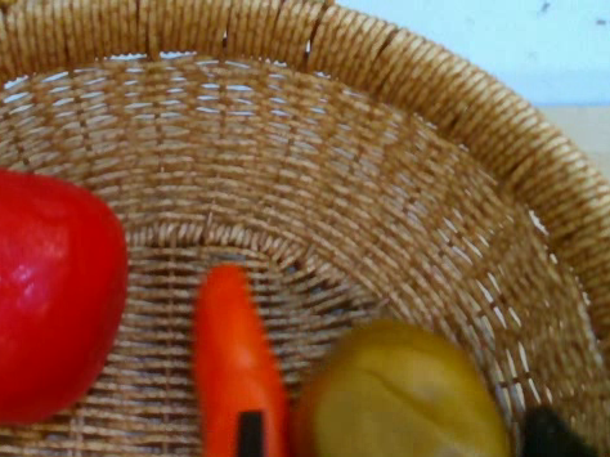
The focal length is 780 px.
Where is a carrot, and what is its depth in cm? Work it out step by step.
Pixel: (233, 361)
Edges: (197, 394), (282, 384)
Span in pixels = √((282 − 197)² + (394 − 384)²) = 86 px
True span ≈ 2.6 cm
Depth = focal length × true span / span in pixels = 780 × 2.6 / 86 = 23.6 cm
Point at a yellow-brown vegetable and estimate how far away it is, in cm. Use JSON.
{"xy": [403, 438], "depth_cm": 18.2}
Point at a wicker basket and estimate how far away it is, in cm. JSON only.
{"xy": [559, 193], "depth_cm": 20.7}
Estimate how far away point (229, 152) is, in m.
0.269
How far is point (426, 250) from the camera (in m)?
0.256
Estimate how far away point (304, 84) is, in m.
0.243
